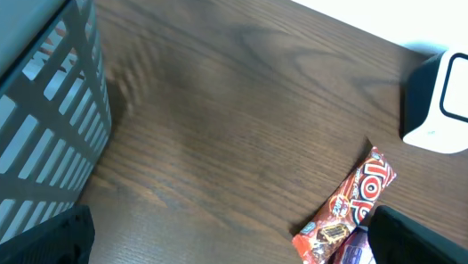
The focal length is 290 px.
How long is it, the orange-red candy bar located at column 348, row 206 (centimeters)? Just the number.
16.2
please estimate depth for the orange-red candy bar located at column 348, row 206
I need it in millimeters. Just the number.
347
